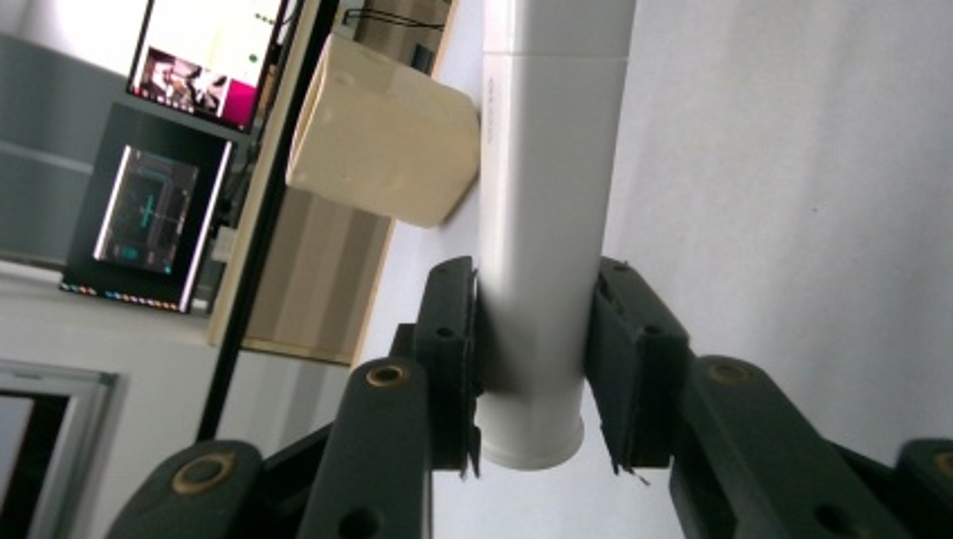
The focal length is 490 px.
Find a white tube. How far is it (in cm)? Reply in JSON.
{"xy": [558, 39], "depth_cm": 7.3}
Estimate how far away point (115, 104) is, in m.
1.520
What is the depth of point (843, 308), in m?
0.117
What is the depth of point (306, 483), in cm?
6.7
